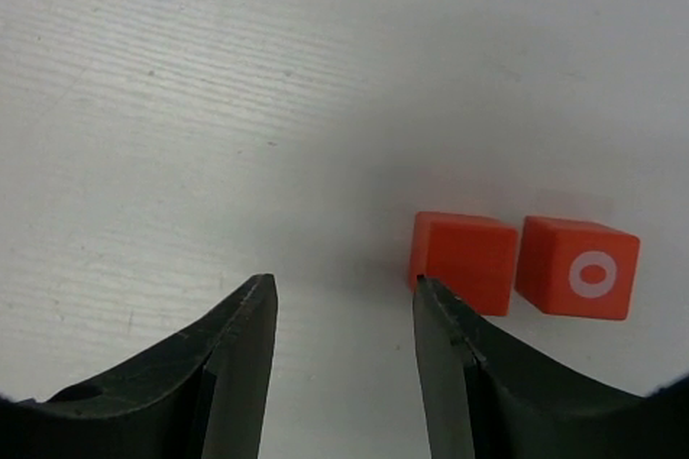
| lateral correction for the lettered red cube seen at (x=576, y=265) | Right |
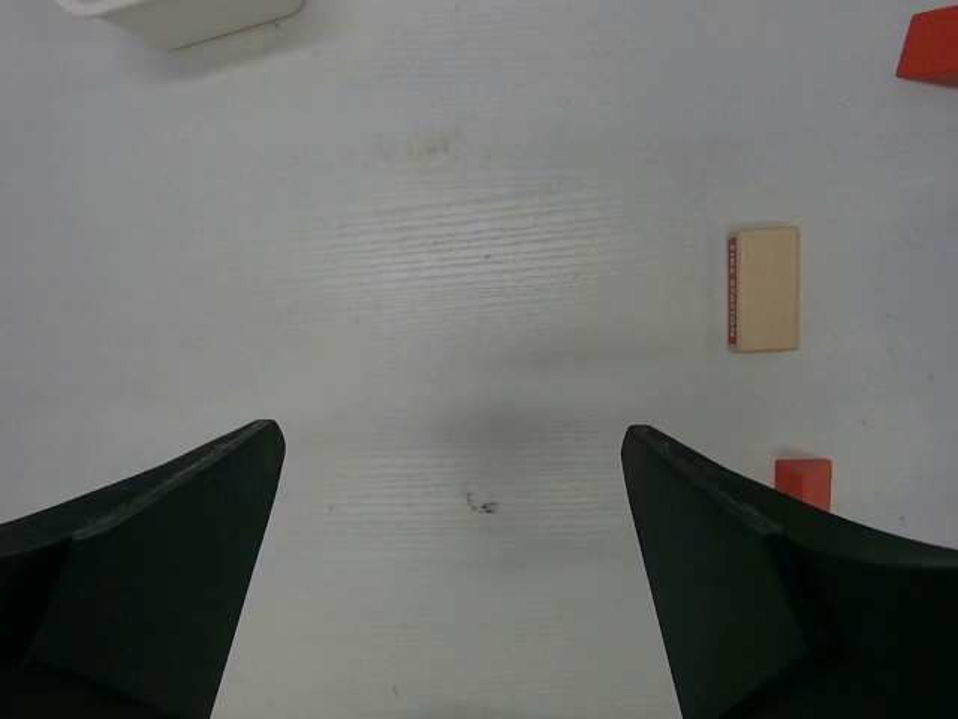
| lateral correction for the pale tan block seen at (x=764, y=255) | Right |
